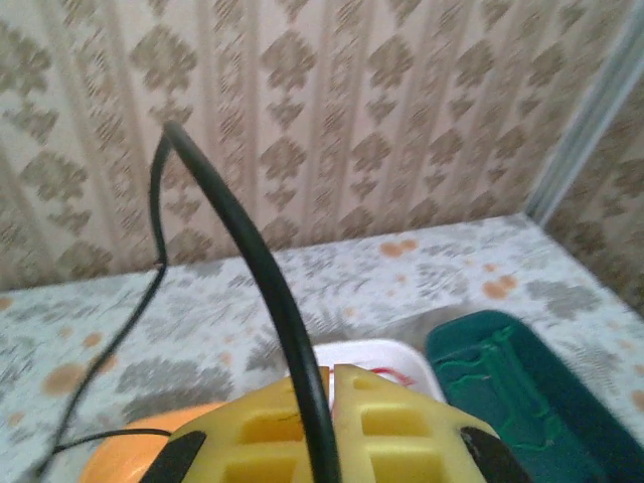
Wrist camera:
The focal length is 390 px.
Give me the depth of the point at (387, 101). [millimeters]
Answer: About 557 millimeters from the camera.
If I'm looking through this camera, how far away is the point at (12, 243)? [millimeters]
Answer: Its depth is about 498 millimeters.
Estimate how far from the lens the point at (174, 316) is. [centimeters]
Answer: 52.6 centimeters.
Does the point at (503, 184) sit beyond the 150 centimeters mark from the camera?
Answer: no
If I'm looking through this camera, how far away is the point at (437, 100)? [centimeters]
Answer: About 58.5 centimeters.
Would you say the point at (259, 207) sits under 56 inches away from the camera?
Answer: yes
